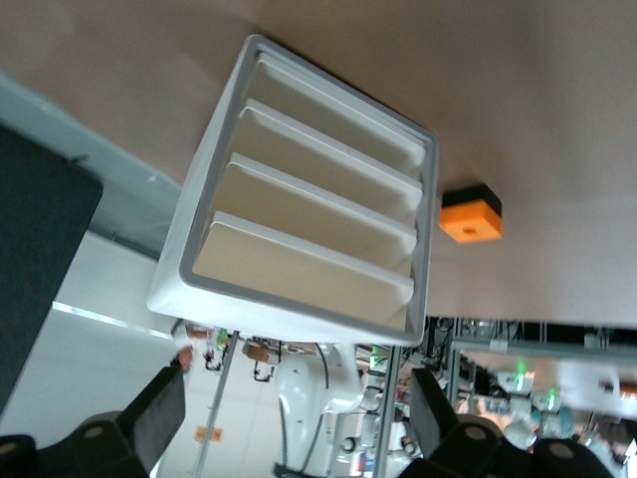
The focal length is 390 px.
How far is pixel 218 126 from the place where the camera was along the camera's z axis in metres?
0.412

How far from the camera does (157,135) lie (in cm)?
67.9

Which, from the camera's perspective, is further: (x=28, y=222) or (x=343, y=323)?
(x=28, y=222)

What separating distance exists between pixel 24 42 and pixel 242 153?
0.391 m

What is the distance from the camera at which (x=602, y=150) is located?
499mm

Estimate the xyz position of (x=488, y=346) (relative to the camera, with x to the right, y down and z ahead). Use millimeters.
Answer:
(851, 525, 1962)

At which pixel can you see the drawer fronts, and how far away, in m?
(310, 239), 0.427 m

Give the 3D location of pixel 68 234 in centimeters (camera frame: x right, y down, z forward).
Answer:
(-162.2, -5.6, 244.8)

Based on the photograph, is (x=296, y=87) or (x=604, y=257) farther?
(x=604, y=257)

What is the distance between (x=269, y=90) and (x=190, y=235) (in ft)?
0.714

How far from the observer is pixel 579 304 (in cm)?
104.8

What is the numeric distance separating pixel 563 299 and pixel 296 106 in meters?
0.938

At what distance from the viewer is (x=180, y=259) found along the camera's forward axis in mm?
335

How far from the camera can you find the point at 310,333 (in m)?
0.462

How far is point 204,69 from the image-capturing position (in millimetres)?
506

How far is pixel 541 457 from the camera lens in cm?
9.5

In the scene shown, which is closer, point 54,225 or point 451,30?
point 451,30

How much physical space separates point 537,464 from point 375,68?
0.442 m
